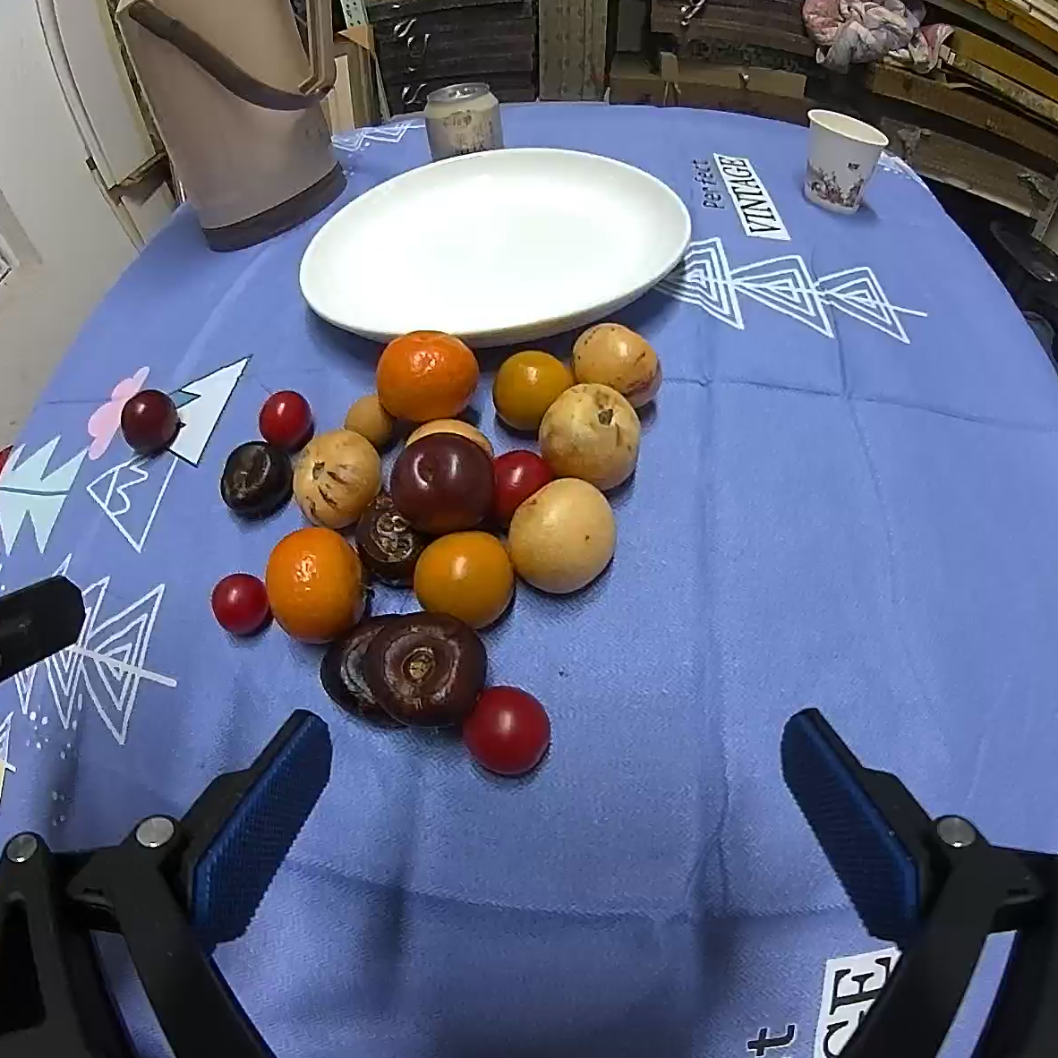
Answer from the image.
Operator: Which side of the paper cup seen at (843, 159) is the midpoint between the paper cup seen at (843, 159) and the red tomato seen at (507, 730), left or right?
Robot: left
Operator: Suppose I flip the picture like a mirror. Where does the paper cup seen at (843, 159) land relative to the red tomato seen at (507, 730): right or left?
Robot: left
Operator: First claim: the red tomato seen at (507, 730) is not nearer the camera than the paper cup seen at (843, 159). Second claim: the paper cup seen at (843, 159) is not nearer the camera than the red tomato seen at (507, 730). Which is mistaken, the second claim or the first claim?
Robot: the first claim
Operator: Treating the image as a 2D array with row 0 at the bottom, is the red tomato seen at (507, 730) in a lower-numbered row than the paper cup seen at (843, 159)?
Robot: yes
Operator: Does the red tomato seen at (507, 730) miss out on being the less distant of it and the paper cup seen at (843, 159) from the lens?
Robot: no
